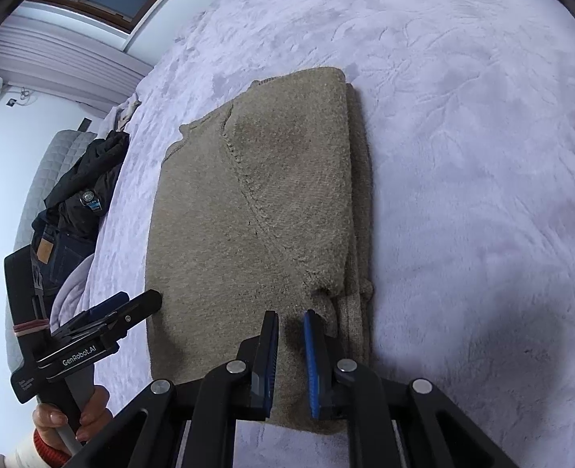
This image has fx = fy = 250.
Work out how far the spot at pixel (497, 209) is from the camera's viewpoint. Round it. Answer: about 9 centimeters
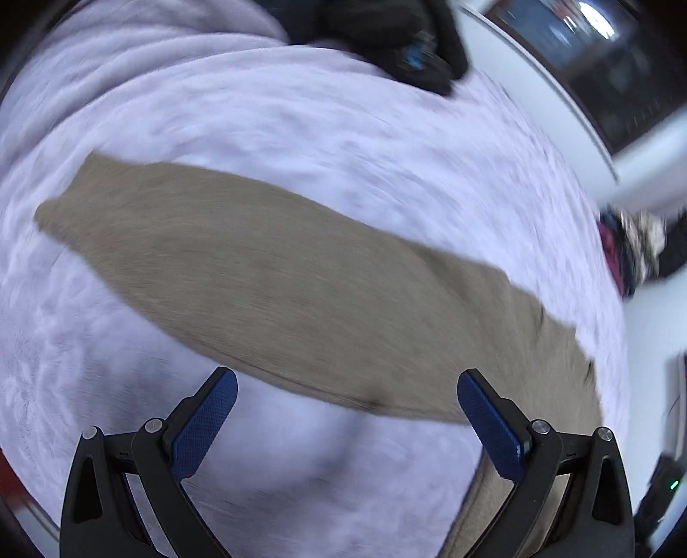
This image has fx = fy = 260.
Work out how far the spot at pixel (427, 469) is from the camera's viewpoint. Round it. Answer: about 15 centimeters
